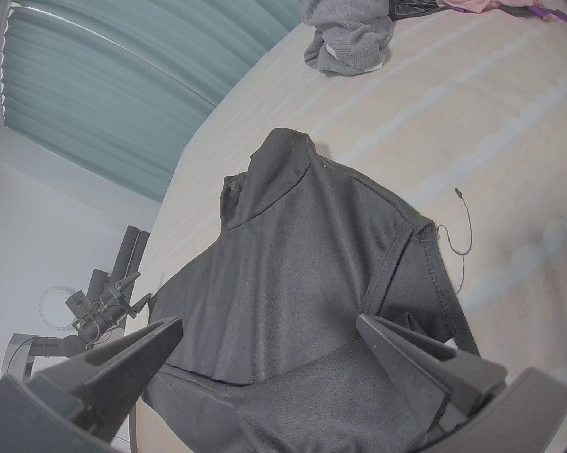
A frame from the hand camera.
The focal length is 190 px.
(1) Does the gap between the lens and the spot at column 210, row 347 exceed 9 cm? (Y/N)
Solution: Y
(2) I'd like the distance from the camera to the spot at column 179, row 364. (in centimeters) Answer in a sentence.
Solution: I'd estimate 23.4 cm.
(3) Tell me the distance between the camera and the spot at column 235, row 96. (in centimeters) Answer in a sentence.
Solution: The camera is 76.5 cm from the spot at column 235, row 96.
(4) How much distance separates the camera from the spot at column 121, row 152 in centimeters? Tell me briefly.
Solution: Looks like 154.8 cm.
(5) From the camera's point of view, which is nearer: the spot at column 261, row 175 or the spot at column 307, row 211? Tell me briefly.
Solution: Looks like the spot at column 307, row 211.
(6) Does the spot at column 373, row 74 sit beyond the 40 cm mark from the camera? (Y/N)
Solution: N
